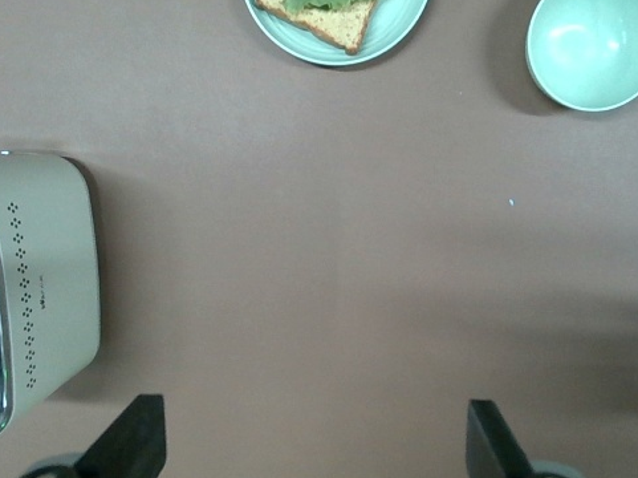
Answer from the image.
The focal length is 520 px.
end effector to the toaster at (8, 290) axial:
0.26 m
the toaster at (8, 290) L/R:
left
